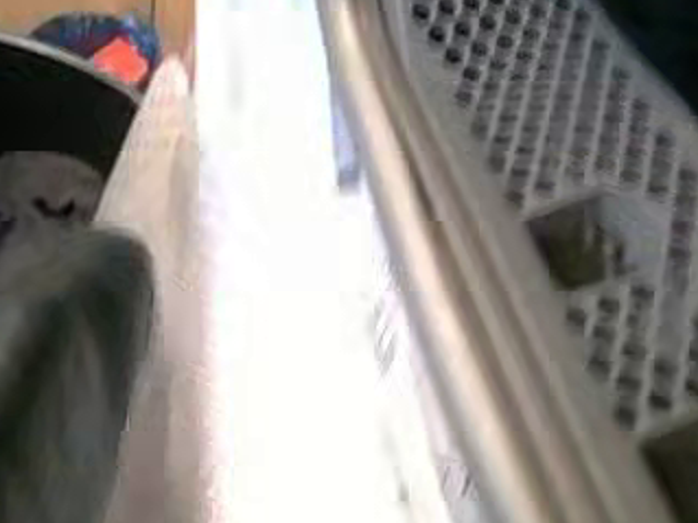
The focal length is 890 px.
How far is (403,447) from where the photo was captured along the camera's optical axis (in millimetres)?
220

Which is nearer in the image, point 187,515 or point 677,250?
point 677,250

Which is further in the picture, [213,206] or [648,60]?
[213,206]

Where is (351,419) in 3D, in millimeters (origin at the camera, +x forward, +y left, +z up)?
(251, -1, -44)

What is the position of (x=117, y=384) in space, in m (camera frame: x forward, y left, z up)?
(0.091, 0.023, -0.012)

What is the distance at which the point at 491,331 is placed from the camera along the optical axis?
0.182 meters

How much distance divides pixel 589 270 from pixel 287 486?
0.369ft

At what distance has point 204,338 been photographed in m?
0.302

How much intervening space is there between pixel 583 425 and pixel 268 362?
0.131 meters

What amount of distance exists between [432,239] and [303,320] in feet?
0.294

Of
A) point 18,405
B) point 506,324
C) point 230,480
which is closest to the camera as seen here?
point 18,405

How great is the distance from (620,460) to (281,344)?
13.5 centimetres

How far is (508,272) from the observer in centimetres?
19.7

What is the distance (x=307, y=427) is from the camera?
261 millimetres

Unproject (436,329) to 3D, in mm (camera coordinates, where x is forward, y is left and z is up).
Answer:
(181, -18, -14)

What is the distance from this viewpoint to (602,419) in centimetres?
17.3

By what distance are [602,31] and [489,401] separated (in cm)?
11.3

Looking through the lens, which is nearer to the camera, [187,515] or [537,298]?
[537,298]

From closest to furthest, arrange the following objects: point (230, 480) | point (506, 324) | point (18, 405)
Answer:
point (18, 405) < point (506, 324) < point (230, 480)

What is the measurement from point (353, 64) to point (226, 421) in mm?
120

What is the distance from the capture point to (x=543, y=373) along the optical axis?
0.178 m

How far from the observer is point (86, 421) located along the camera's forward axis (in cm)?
8.1

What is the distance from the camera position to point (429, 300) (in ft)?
0.608
